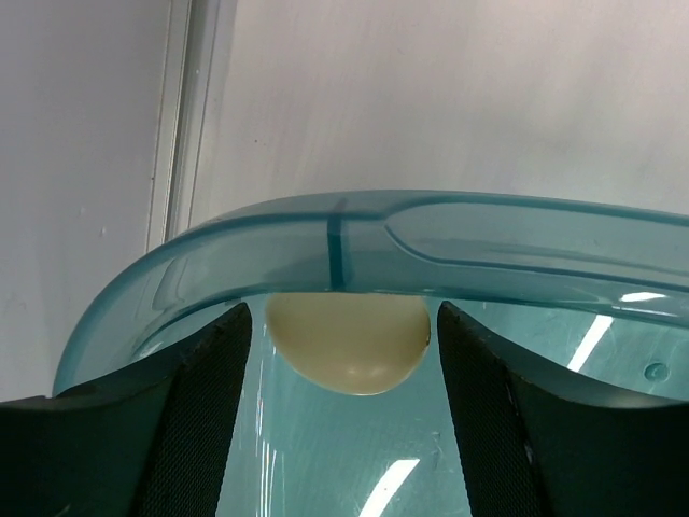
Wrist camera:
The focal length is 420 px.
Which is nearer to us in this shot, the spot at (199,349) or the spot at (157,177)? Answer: The spot at (199,349)
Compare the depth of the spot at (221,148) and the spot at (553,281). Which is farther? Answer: The spot at (221,148)
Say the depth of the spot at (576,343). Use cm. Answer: 16.2 centimetres
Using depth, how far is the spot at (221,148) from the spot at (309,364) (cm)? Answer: 9.0 centimetres
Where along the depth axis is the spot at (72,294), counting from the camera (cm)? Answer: 19.6 centimetres
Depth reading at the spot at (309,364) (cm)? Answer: 14.2 centimetres
